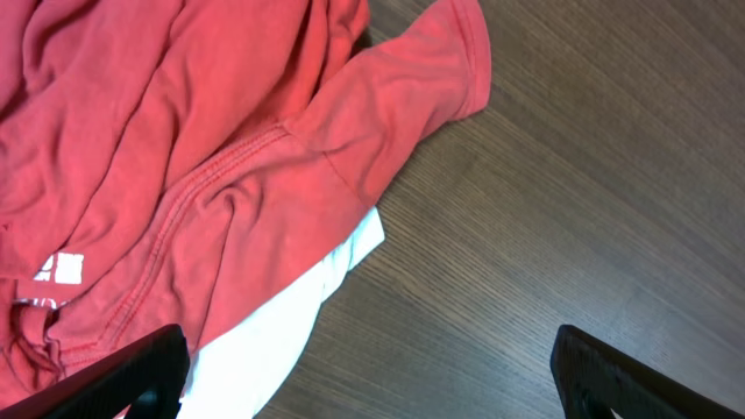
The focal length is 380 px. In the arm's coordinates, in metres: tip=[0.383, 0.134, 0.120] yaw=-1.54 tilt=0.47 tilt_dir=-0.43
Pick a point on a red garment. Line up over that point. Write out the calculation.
Red garment: pixel (190, 180)
Going straight down, the gripper lands at: (323, 262)
Error right in the picture ≈ -0.067 m
Error up in the picture ≈ 0.043 m
Picture right, in the arm's axes = (cos(yaw), sin(yaw)) = (cos(-1.54), sin(-1.54)) = (0.031, -1.000)
Picture up, in the arm's axes = (-sin(yaw), cos(yaw)) = (1.000, 0.031)
Move = error right × picture right + error up × picture up = -0.067 × (0.031, -1.000) + 0.043 × (1.000, 0.031) = (0.041, 0.068) m
Goal = tip + move = (0.383, 0.134) + (0.041, 0.068) = (0.424, 0.202) m
Length of the move = √(0.041² + 0.068²) = 0.079 m
Lined up before moving (within 0.02 m)? 0.079 ≥ 0.02, so no
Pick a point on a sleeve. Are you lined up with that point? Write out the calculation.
Sleeve: pixel (412, 85)
Going straight down, the gripper lands at: (323, 262)
Error right in the picture ≈ 0.046 m
Error up in the picture ≈ 0.098 m
Picture right, in the arm's axes = (cos(yaw), sin(yaw)) = (cos(-1.54), sin(-1.54)) = (0.031, -1.000)
Picture up, in the arm's axes = (-sin(yaw), cos(yaw)) = (1.000, 0.031)
Move = error right × picture right + error up × picture up = 0.046 × (0.031, -1.000) + 0.098 × (1.000, 0.031) = (0.099, -0.043) m
Goal = tip + move = (0.383, 0.134) + (0.099, -0.043) = (0.482, 0.091) m
Length of the move = √(0.099² + (-0.043)²) = 0.108 m
Lined up (within 0.02 m)? 0.108 ≥ 0.02, so no
